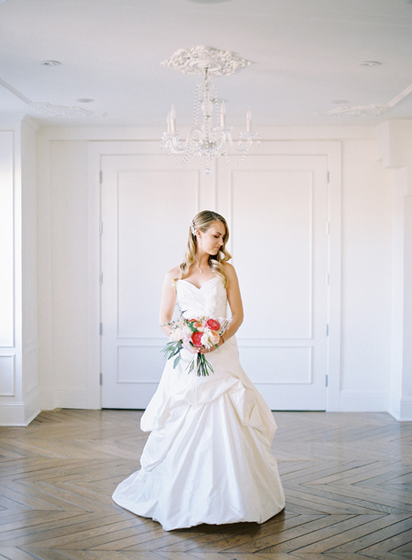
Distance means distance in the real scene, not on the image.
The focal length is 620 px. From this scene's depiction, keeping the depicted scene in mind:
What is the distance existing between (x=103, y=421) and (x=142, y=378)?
62cm

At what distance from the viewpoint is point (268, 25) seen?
3.25 meters

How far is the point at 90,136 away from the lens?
241 inches

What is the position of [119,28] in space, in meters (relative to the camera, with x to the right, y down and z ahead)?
(-0.47, -1.35, 3.34)

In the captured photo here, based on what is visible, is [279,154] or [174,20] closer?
[174,20]

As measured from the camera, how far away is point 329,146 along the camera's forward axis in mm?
6109

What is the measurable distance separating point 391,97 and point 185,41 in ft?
6.84

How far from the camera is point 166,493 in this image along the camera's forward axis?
346cm

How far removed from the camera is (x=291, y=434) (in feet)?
17.7

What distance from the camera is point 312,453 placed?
4.86 metres

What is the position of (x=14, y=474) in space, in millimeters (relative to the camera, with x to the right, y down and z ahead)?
(-1347, 1368, 4367)

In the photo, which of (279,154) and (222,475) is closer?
(222,475)

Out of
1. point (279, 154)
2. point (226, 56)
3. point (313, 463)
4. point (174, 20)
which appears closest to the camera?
point (174, 20)

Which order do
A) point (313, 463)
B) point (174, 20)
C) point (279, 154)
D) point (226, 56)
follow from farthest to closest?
point (279, 154) → point (313, 463) → point (226, 56) → point (174, 20)

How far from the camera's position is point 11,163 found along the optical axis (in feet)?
18.3

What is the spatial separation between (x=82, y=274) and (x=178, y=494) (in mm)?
3208

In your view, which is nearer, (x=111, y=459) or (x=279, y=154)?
(x=111, y=459)

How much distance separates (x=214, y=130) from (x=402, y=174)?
8.05 feet

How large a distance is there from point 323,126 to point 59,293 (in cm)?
308

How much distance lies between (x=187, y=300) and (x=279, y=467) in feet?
5.31

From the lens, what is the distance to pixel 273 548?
3.23 metres

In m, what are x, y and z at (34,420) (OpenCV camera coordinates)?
(-1.62, 1.32, 5.86)

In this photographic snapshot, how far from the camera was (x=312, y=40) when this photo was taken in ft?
11.5
